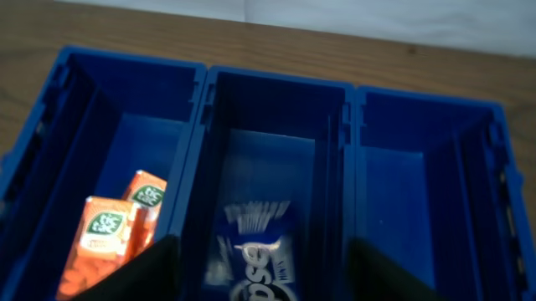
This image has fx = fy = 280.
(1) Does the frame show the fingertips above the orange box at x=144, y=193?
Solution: No.
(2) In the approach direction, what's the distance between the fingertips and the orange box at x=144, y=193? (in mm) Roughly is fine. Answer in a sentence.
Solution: The remaining forward travel before the fingers are even with the orange box at x=144, y=193 is 87mm.
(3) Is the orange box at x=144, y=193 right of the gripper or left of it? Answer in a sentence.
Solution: Relative to the gripper, the orange box at x=144, y=193 is on the left.
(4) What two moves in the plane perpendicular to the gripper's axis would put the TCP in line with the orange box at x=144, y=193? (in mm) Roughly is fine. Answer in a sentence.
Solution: In the gripper's frame, pointing the fingers straight at the orange box at x=144, y=193 calls for a shift of 91mm left and 47mm down.
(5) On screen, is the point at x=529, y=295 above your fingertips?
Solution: No.
